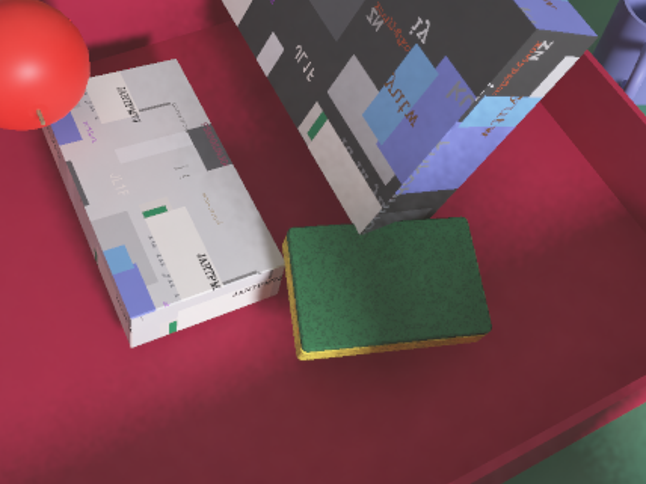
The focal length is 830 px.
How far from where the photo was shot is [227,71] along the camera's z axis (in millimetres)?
620

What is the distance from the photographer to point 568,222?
22.60 inches

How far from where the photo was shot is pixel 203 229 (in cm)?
50.3

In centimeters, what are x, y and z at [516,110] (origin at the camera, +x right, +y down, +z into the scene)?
(10.7, -7.2, 44.8)

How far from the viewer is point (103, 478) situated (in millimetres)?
469

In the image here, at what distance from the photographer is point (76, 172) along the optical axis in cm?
50.9

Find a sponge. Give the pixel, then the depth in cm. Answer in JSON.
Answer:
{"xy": [384, 287], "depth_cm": 48.1}

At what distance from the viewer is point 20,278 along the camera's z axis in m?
0.525

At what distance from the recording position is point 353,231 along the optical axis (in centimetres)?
49.1

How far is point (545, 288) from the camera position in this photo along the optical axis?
21.52 inches

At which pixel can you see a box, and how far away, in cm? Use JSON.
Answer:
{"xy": [162, 202], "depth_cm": 50.8}

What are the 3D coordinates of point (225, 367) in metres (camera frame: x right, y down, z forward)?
(-0.058, 0.075, 0.505)
